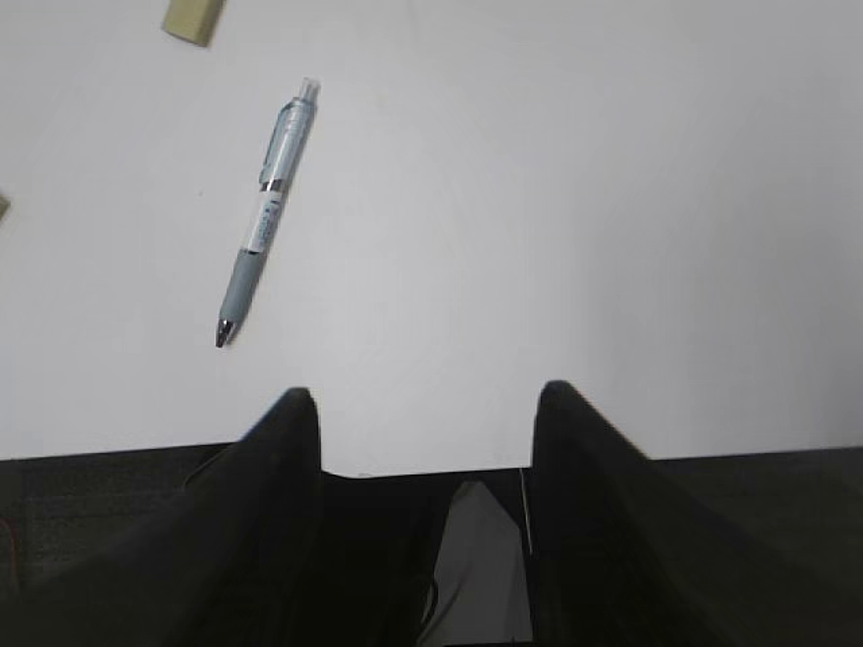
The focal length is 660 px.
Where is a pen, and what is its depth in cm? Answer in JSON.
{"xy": [294, 117], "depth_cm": 34.1}
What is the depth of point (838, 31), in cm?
30.6
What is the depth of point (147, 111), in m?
0.359
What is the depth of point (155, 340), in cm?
36.6
